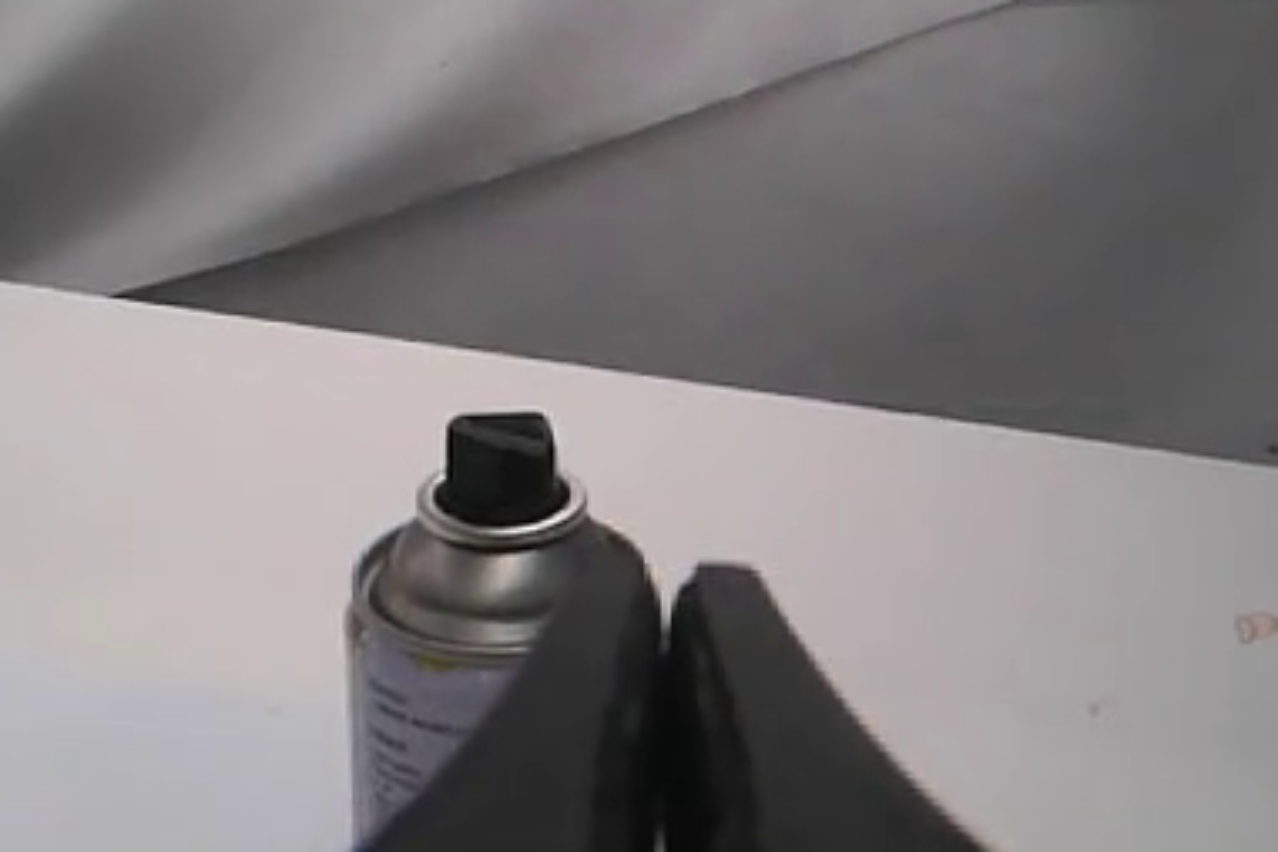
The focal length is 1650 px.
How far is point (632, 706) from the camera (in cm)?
9.4
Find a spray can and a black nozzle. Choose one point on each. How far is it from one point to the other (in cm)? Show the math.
Spray can: pixel (454, 592), depth ~ 28.7 cm
Black nozzle: pixel (498, 461), depth ~ 31.0 cm
Gap in the image plane ~ 2.1 cm
Depth gap = 31.0 - 28.7 = 2.3 cm
Straight-line distance = sqrt(gap in the image plane**2 + depth gap**2) = sqrt(2.1**2 + 2.3**2) = 3.1 cm
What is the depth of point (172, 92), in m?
1.079
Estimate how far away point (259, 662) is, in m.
0.514
